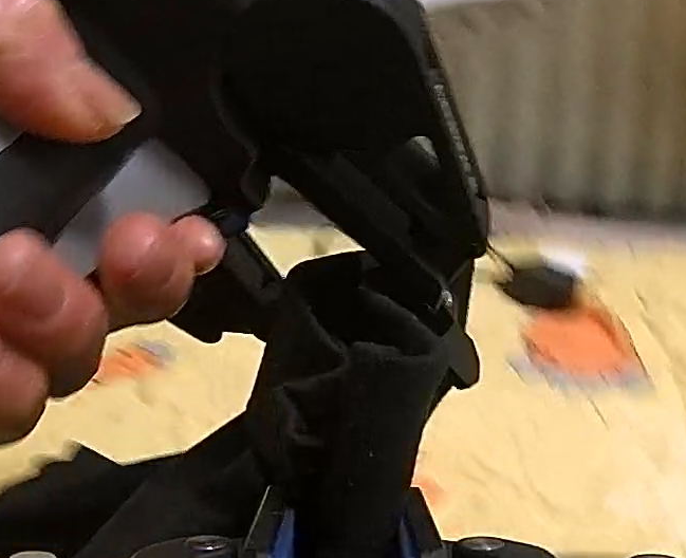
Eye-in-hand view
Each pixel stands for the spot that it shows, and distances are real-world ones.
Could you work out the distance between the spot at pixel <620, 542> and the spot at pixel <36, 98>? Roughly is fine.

28 cm

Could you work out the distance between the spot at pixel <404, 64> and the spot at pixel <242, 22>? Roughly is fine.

3 cm

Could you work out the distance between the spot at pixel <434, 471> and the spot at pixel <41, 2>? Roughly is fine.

28 cm

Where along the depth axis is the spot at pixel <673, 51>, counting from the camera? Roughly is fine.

114 cm

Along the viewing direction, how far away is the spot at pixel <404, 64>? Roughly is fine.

15 cm

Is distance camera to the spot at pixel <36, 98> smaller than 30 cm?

Yep

